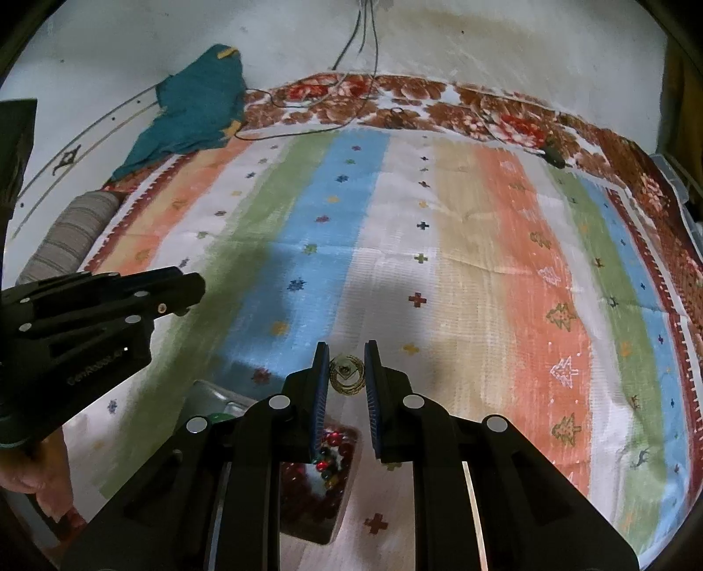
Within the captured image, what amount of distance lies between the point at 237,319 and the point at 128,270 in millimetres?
275

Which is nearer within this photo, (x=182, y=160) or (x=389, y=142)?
(x=389, y=142)

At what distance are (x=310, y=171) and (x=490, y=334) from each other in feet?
1.32

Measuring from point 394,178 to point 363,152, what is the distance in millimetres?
117

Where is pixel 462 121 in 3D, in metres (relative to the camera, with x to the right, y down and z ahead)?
(0.297, -0.442, 0.578)

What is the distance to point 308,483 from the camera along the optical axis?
18.5 centimetres

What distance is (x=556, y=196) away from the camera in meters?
0.40

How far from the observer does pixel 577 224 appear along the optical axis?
14.16 inches

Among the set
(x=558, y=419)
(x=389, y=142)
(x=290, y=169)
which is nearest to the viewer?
(x=558, y=419)

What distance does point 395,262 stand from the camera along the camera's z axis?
32.3cm

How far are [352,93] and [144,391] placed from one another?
0.91 metres

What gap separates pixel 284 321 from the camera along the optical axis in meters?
0.29

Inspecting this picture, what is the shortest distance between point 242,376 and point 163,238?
12.52 inches

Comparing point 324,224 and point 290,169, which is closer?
point 324,224

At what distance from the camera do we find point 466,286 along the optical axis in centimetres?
29.5

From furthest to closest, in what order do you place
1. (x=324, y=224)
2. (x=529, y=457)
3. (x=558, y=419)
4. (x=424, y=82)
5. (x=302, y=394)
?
(x=424, y=82), (x=324, y=224), (x=558, y=419), (x=302, y=394), (x=529, y=457)

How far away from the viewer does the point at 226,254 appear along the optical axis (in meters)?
0.35

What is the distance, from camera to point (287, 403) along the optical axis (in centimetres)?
7.2

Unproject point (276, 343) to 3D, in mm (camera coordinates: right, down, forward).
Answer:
(-79, 60, 276)

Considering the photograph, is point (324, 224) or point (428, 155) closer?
point (324, 224)

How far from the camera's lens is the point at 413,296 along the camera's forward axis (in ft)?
0.97

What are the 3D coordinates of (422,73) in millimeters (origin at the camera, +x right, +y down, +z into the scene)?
(234, -696, 652)

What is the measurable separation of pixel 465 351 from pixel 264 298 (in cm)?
23.1
